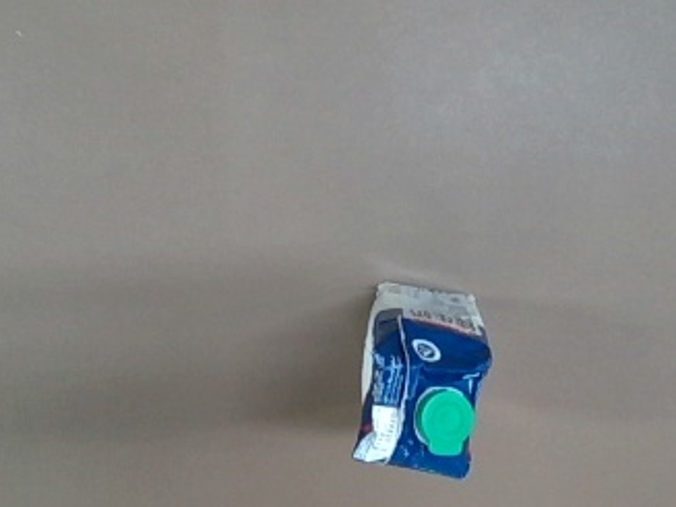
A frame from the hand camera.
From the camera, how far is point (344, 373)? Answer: ~63.4 cm
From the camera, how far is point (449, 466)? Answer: ~43.2 cm
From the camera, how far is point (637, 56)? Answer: ~58.9 cm
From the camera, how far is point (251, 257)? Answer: ~62.9 cm
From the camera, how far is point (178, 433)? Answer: ~65.0 cm
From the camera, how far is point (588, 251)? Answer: ~60.9 cm
